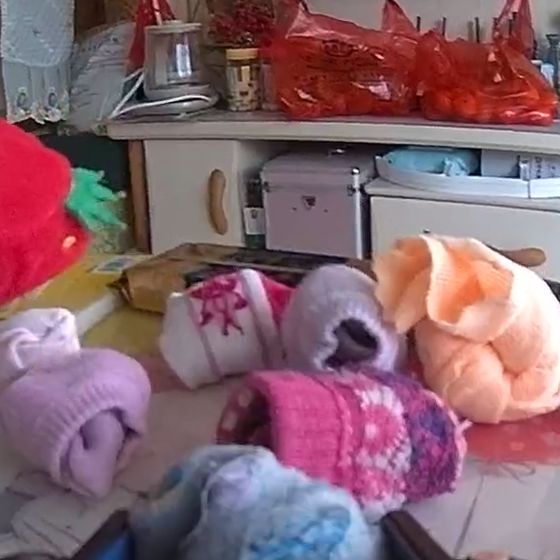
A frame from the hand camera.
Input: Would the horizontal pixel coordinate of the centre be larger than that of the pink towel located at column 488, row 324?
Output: No
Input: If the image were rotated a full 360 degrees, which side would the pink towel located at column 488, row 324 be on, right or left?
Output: Right
